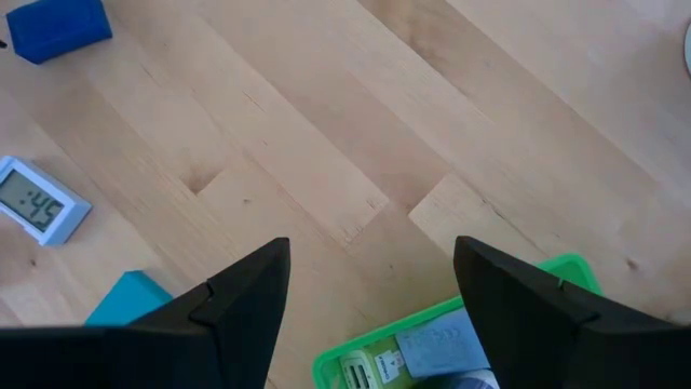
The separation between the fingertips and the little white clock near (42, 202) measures 25 centimeters.
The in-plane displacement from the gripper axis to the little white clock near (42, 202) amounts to 21 centimeters left and 3 centimeters down.
